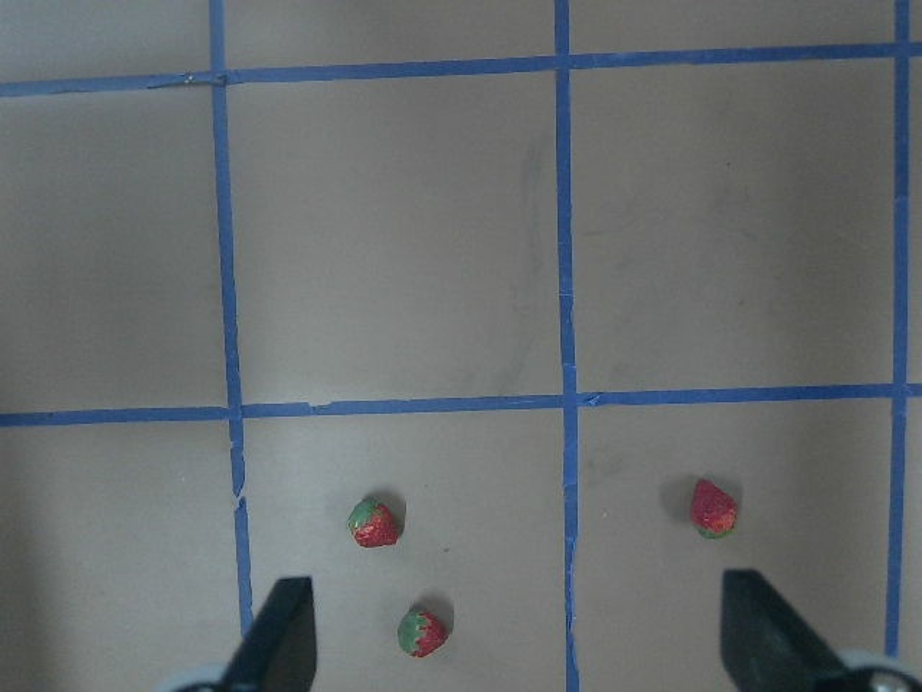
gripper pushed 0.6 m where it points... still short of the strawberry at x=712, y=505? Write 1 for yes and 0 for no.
0
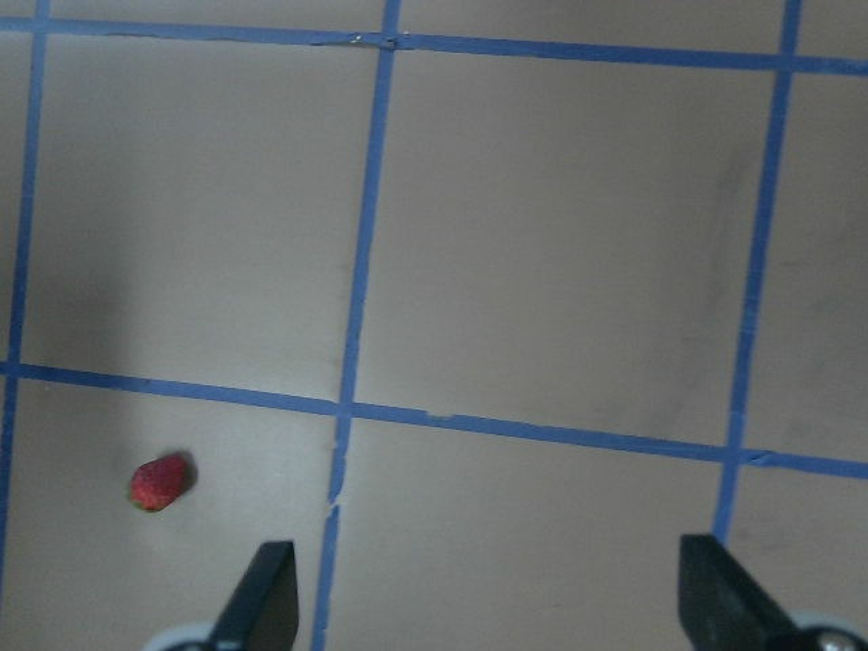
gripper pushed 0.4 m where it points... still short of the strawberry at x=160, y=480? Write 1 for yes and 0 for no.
0
